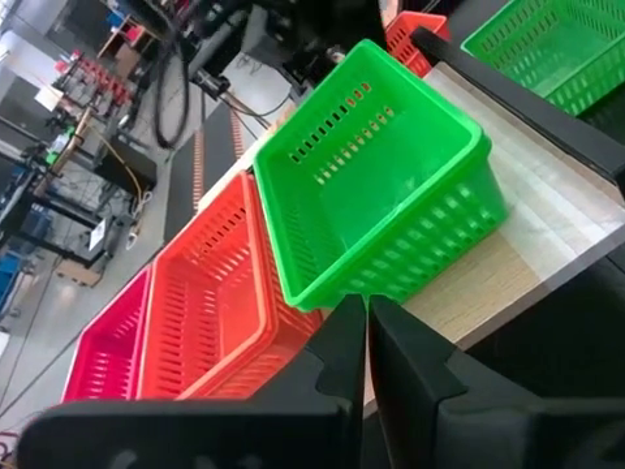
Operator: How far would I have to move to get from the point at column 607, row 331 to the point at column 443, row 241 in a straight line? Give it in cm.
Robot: Approximately 18.8 centimeters.
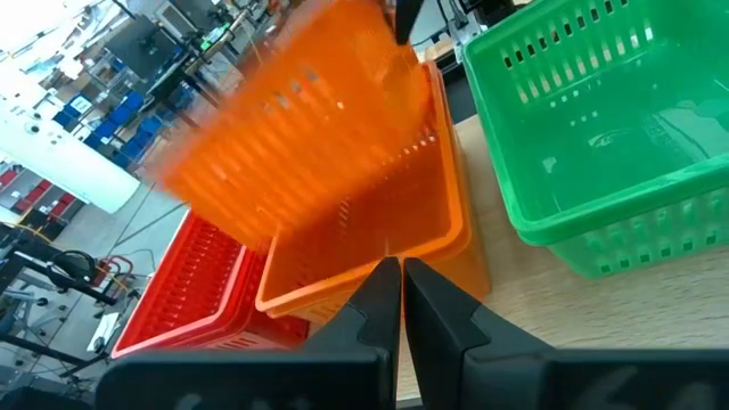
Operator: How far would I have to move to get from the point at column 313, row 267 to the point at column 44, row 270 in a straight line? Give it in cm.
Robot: Approximately 338.1 centimeters.
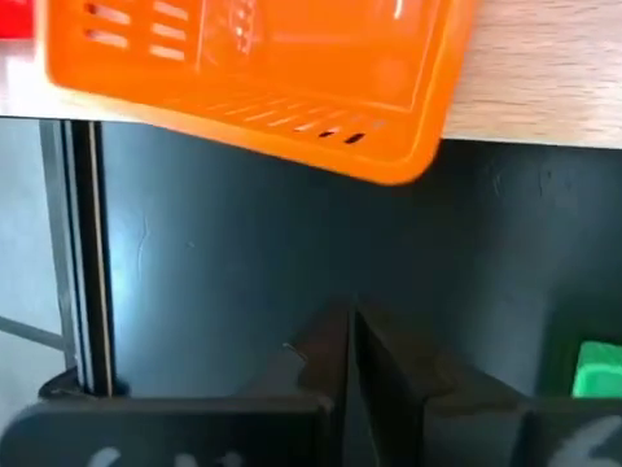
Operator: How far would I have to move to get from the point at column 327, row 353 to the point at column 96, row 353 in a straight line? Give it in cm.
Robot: Approximately 42.6 centimeters.
